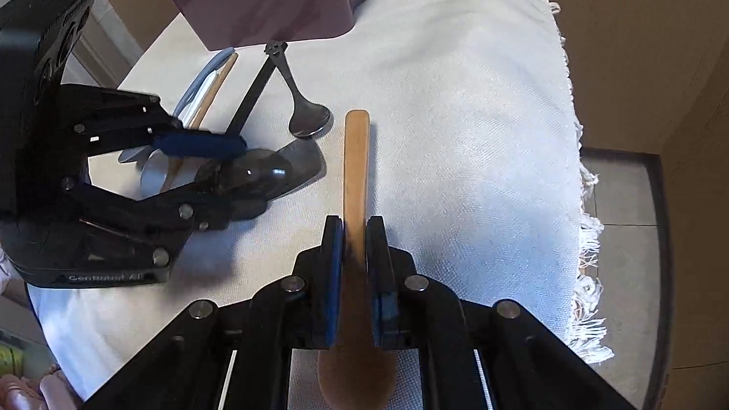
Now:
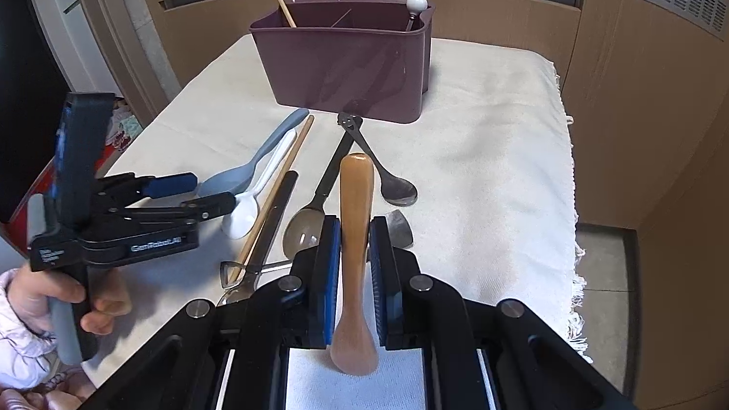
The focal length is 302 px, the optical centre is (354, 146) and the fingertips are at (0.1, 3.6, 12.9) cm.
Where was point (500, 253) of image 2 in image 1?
[467, 183]
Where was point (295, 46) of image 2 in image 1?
out of view
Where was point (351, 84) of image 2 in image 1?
[280, 11]
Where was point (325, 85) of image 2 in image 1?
[255, 20]
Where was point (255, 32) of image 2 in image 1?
out of view
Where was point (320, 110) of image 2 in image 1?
[247, 46]
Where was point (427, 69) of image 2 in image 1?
out of view
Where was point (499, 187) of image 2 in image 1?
[457, 92]
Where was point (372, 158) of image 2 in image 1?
[292, 83]
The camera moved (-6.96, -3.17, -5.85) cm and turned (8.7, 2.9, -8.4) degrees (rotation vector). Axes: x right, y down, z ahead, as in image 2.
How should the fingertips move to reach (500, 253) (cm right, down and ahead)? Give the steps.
Same point in image 1: (467, 183)
Lens distortion: too large to triangulate
Depth ≈ 18.8 cm
Right of the camera ≈ 10.5 cm
Down from the camera ≈ 7.7 cm
From the fingertips = (right, down, depth) - fingertips = (10.5, 7.7, 18.8) - (0.1, 3.6, 12.9) = (10.4, 4.1, 5.9) cm
Would closing now pinch that exact spot? no
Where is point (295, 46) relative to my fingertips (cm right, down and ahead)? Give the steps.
Same point in image 1: out of view, so can't triangulate
Depth ≈ 28.5 cm
Right of the camera ≈ -5.8 cm
Down from the camera ≈ -10.0 cm
From the fingertips = (right, down, depth) - fingertips = (-5.8, -10.0, 28.5) - (0.1, 3.6, 12.9) = (-5.9, -13.6, 15.6) cm
Would closing now pinch that exact spot? no
